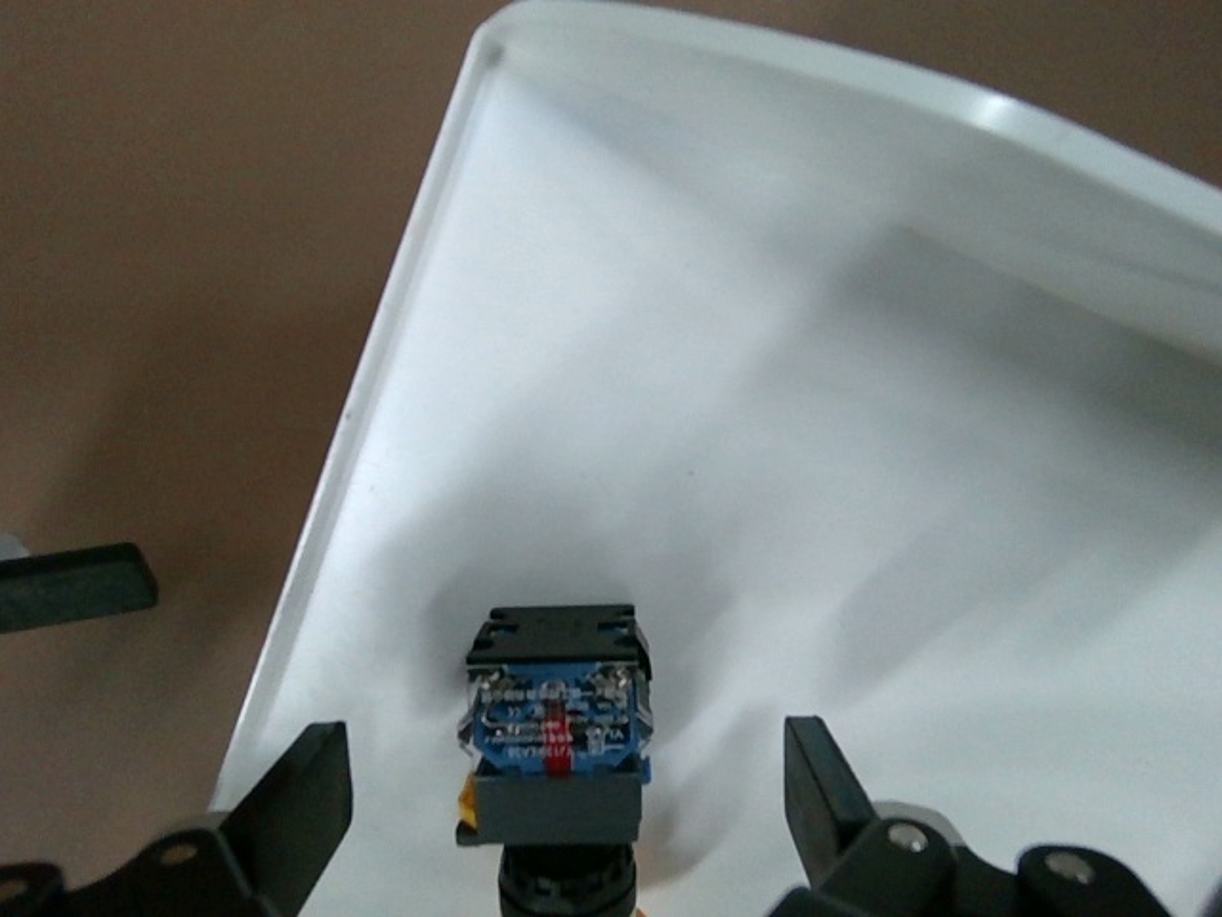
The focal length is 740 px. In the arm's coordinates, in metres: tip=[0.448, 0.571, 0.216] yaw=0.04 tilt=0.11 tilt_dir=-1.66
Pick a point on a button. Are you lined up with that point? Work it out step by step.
Button: at (556, 736)
Spot straight below the gripper: (567, 730)
Offset right in the picture ≈ 0.001 m
Offset up in the picture ≈ 0.015 m
Picture right, in the arm's axes = (cos(yaw), sin(yaw)) = (cos(0.04), sin(0.04)) = (0.999, 0.040)
Picture up, in the arm's axes = (-sin(yaw), cos(yaw)) = (-0.040, 0.999)
Move = offset right × picture right + offset up × picture up = 0.001 × (0.999, 0.040) + 0.015 × (-0.040, 0.999) = (0.000, 0.015) m
Target = tip + move = (0.448, 0.571) + (0.000, 0.015) = (0.448, 0.586) m
Length of the move = √(0.000² + 0.015²) = 0.015 m
Lined up (within 0.02 m)? 0.015 < 0.02, so yes
